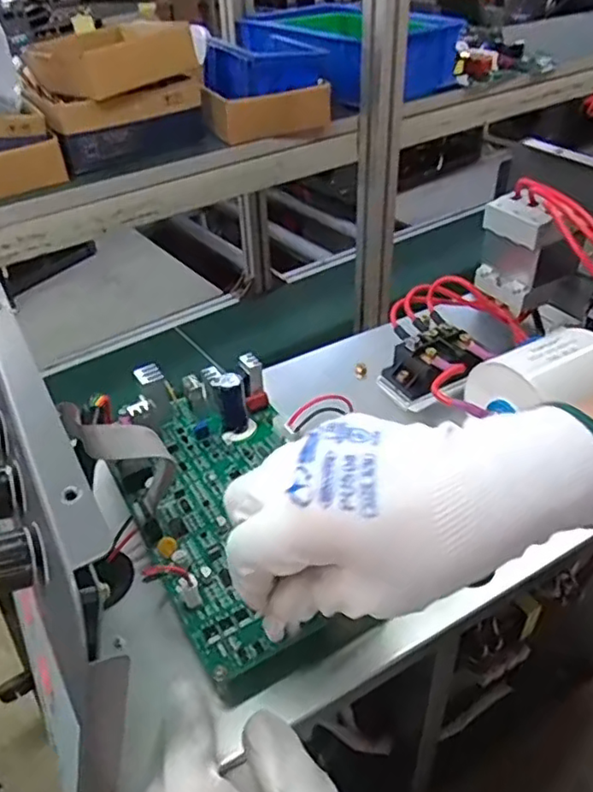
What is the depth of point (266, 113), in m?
0.718
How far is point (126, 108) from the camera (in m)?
0.630
